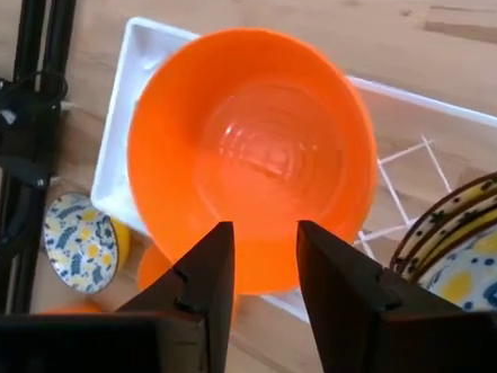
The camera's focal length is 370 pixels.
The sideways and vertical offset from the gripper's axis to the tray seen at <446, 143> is 6.5 inches right and 1.1 inches down.
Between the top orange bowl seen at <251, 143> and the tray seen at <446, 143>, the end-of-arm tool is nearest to the top orange bowl.
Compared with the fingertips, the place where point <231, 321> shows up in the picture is lower.
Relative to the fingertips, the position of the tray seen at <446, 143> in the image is higher.
